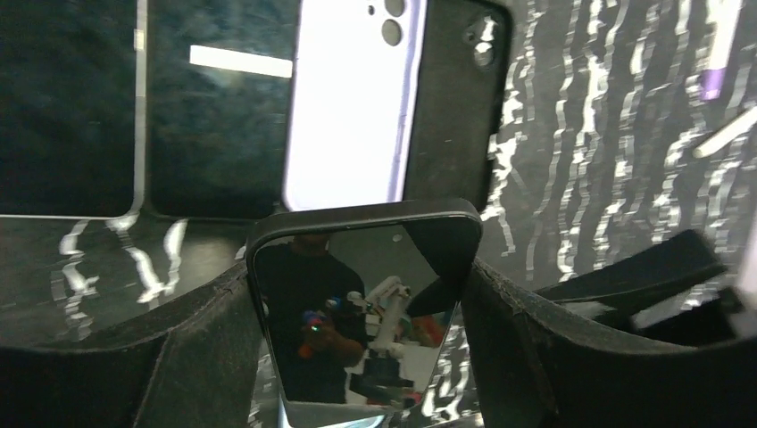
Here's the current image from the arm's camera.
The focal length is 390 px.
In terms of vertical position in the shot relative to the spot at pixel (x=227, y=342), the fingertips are further up.
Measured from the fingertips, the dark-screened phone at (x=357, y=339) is 29mm away.
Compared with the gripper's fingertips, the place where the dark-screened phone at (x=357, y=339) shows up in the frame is lower.
